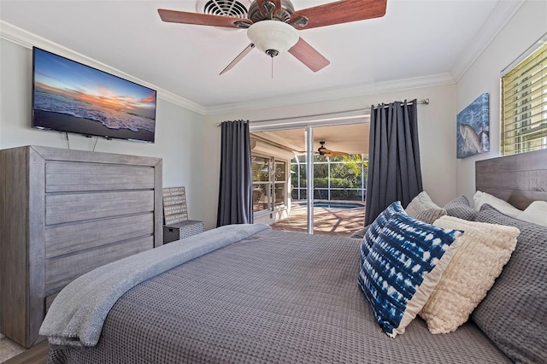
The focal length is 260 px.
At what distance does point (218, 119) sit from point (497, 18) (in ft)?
11.5

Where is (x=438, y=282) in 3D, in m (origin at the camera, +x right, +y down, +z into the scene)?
(0.52, 0.31, 0.82)

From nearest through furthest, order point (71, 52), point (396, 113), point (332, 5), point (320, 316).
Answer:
1. point (320, 316)
2. point (332, 5)
3. point (71, 52)
4. point (396, 113)

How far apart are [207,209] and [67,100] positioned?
8.14 ft

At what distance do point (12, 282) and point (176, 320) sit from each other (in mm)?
1825

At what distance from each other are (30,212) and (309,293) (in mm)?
1930

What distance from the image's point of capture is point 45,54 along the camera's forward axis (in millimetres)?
2189

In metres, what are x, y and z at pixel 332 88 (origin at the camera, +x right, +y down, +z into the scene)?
(0.78, -1.24, 3.47)

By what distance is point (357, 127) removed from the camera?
12.1ft

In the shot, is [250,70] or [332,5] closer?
[332,5]

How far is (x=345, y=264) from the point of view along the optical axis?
140cm

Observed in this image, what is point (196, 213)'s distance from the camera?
4.25m

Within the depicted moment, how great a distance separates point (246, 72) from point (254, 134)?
4.89ft

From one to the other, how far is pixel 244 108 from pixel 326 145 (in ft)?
4.67

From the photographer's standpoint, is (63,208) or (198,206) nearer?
(63,208)

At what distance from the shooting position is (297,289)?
109 cm

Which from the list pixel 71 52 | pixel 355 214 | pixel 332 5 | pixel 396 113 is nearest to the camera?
pixel 332 5

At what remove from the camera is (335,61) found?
2676 mm

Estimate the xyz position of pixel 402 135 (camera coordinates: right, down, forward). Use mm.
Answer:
(1554, -559, 3135)

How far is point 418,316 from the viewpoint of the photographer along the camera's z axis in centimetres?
86

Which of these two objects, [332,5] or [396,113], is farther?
[396,113]

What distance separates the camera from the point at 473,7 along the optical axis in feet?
6.04

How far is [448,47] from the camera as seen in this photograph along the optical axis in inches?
94.9
